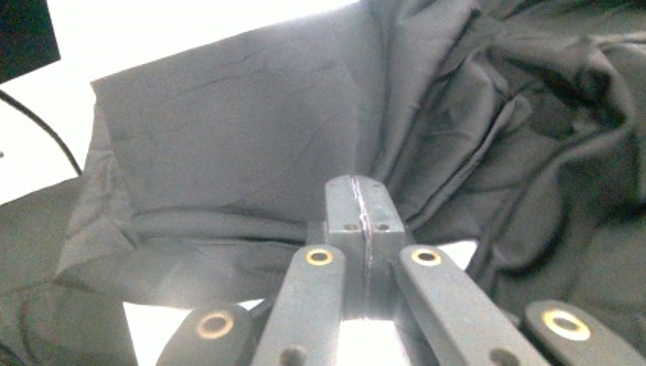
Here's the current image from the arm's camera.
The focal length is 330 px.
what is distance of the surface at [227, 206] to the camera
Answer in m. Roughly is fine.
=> Looks like 0.18 meters.
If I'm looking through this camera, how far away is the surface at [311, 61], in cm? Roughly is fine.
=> The surface at [311, 61] sits about 20 centimeters away.
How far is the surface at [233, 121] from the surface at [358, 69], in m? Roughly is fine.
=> Roughly 0.08 meters in a straight line.
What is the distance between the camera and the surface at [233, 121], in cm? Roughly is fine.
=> Around 19 centimeters.
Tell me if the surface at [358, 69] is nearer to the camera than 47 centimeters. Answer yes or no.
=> yes
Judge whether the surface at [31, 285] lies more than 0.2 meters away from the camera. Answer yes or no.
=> yes
